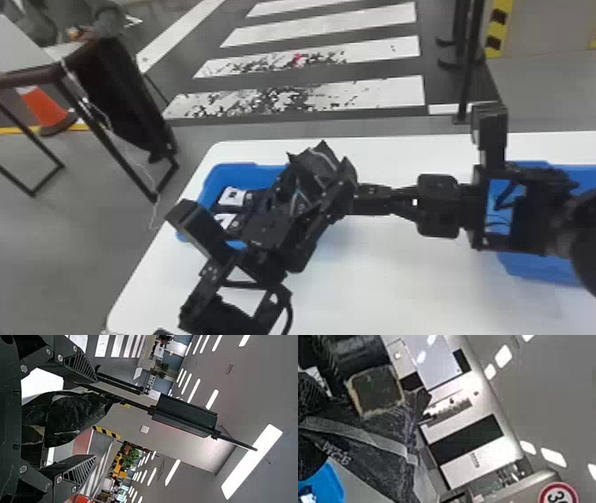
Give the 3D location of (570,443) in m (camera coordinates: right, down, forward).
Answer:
(1.881, 0.373, 4.719)

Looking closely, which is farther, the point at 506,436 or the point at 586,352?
the point at 506,436

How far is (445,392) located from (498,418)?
140.0 centimetres

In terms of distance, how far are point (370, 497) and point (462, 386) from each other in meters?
4.291

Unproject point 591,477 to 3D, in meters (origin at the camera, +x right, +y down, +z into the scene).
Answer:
(2.147, 0.881, 4.612)

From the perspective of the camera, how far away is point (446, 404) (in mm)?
6897

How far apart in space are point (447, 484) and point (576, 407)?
12.768 ft

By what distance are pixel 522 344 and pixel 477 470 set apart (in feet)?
11.593

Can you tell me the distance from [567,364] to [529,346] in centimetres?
83.7

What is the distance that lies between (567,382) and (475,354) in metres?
3.195

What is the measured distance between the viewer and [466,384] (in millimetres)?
6873

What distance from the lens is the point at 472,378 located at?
686.9cm

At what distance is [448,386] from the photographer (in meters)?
6.844

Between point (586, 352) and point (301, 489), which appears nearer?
point (301, 489)

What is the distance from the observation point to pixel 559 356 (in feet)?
12.442

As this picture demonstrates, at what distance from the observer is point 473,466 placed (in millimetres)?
7159

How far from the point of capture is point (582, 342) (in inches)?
127.48

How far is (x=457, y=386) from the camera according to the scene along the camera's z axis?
686.2 centimetres

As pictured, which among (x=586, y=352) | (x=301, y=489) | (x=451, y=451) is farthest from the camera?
(x=451, y=451)

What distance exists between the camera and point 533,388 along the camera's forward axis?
497.8 cm

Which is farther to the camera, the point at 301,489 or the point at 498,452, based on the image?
the point at 498,452

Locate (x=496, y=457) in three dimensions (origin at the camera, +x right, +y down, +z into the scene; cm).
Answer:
(114.6, 90.3, 719.0)

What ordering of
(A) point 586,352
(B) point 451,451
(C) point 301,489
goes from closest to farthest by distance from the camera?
1. (C) point 301,489
2. (A) point 586,352
3. (B) point 451,451
